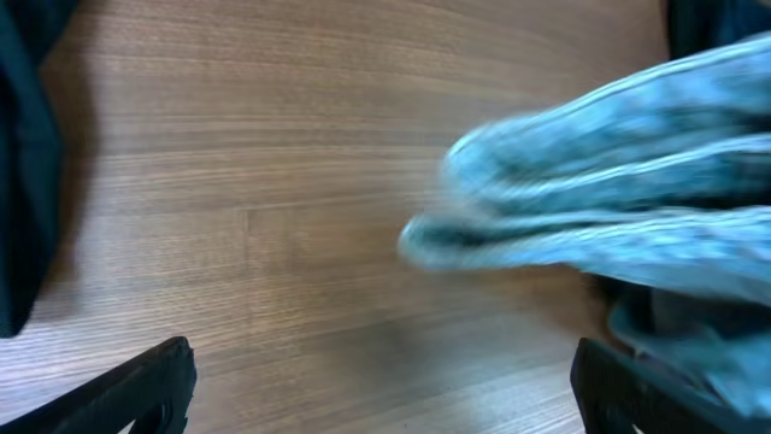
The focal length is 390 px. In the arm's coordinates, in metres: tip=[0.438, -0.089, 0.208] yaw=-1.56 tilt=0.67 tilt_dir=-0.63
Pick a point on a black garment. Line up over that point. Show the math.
Black garment: pixel (33, 18)
Going straight down, the gripper lands at: (259, 277)
Gap right in the image ≈ -0.130 m
Gap up in the image ≈ 0.148 m
Image right, in the arm's axes = (cos(yaw), sin(yaw)) = (cos(-1.56), sin(-1.56)) = (0.011, -1.000)
Image up, in the arm's axes = (-sin(yaw), cos(yaw)) = (1.000, 0.011)
Move = gap right × image right + gap up × image up = -0.130 × (0.011, -1.000) + 0.148 × (1.000, 0.011) = (0.147, 0.132) m
New position = tip + move = (0.438, -0.089) + (0.147, 0.132) = (0.585, 0.043) m
Distance to move = √(0.147² + 0.132²) = 0.198 m
Lined up to begin with (within 0.02 m)? 0.198 ≥ 0.02, so no
